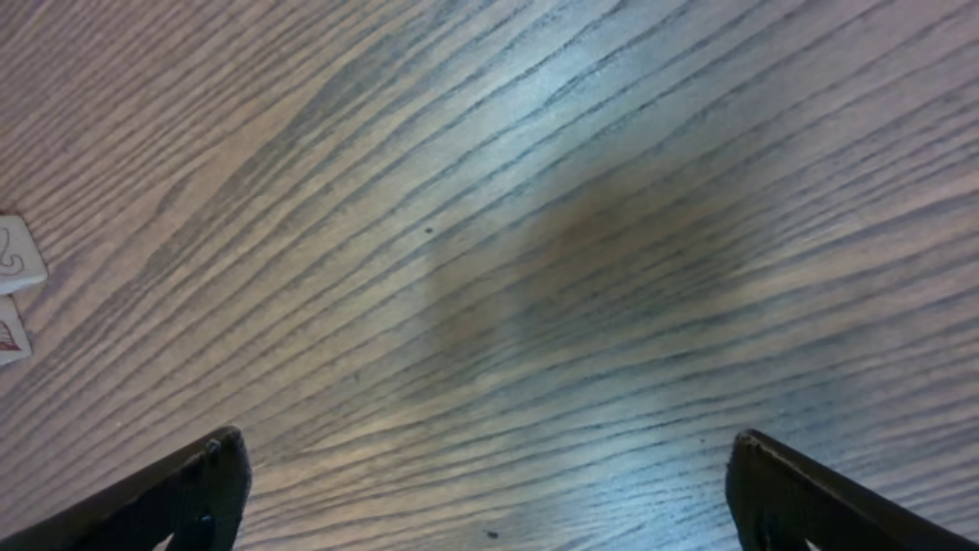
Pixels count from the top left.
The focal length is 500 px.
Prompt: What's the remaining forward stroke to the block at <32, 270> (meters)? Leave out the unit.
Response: 0.121

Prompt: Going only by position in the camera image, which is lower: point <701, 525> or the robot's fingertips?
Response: Point <701, 525>.

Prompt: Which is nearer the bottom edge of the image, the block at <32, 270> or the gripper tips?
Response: The gripper tips.

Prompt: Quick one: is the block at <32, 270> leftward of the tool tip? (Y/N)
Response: Y.

